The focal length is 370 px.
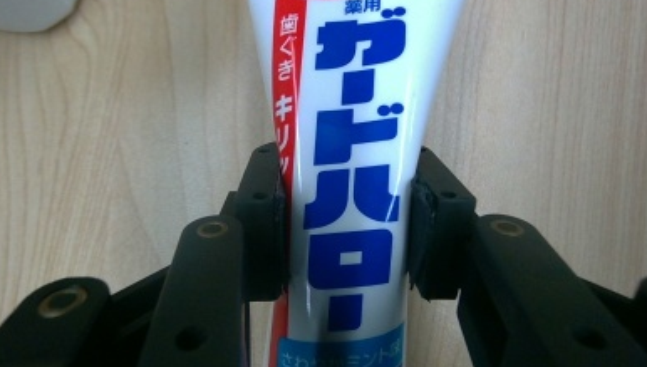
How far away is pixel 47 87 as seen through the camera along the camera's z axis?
13.3 centimetres

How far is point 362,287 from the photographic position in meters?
0.087

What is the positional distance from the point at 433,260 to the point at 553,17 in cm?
9.7

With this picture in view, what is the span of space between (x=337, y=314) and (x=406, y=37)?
6.6cm

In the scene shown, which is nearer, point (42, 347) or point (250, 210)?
point (42, 347)

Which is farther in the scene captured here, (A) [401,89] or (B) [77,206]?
(B) [77,206]

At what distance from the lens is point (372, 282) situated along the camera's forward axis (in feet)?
0.287

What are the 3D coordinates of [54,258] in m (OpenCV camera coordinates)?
(-0.100, 0.028, 0.132)

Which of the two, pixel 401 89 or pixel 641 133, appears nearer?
pixel 401 89

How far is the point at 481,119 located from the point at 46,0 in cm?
14.9

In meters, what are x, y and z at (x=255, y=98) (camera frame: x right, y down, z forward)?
(-0.024, -0.030, 0.127)

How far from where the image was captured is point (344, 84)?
8.3 centimetres

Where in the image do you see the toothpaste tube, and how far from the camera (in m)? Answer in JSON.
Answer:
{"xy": [352, 141], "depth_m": 0.084}

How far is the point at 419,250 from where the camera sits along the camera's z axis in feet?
0.274

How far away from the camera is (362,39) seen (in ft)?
0.266

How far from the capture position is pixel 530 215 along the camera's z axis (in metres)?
0.121

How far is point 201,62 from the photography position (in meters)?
0.128
